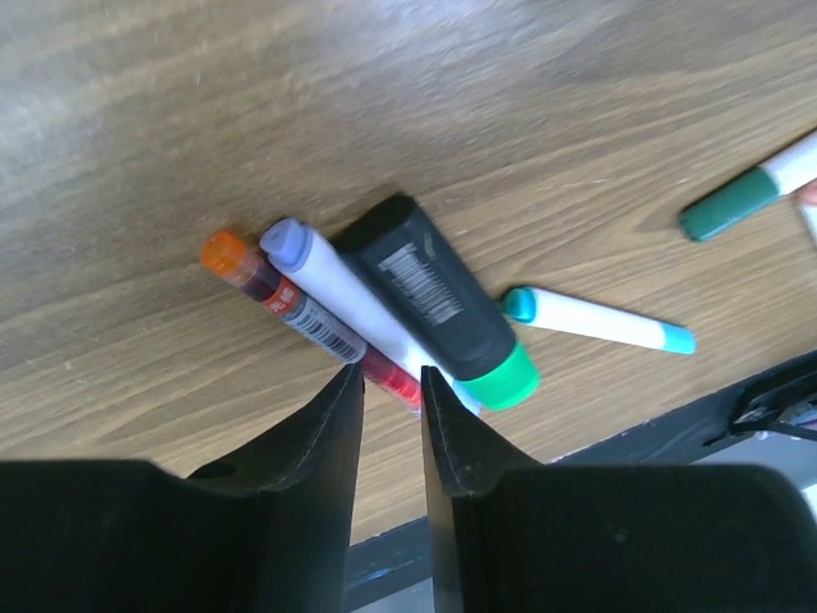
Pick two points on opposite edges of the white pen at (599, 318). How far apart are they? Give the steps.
True size ≈ 1.4 cm
Endpoints: (595, 338), (603, 305)
Size in pixels = √((603 − 595)² + (338 − 305)²) = 34 px
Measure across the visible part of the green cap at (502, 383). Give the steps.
True size ≈ 2.3 cm
Endpoints: (479, 399), (532, 363)
Size in pixels = √((532 − 479)² + (399 − 363)²) = 64 px
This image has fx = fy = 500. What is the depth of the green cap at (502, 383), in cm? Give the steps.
Depth = focal length × true size / size in pixels = 500 × 2.3 / 64 = 18.0 cm
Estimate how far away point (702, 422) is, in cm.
36.3
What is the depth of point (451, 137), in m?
0.121
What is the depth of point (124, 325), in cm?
12.7
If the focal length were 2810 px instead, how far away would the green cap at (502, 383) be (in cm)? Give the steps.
Depth = focal length × true size / size in pixels = 2810 × 2.3 / 64 = 101.0 cm
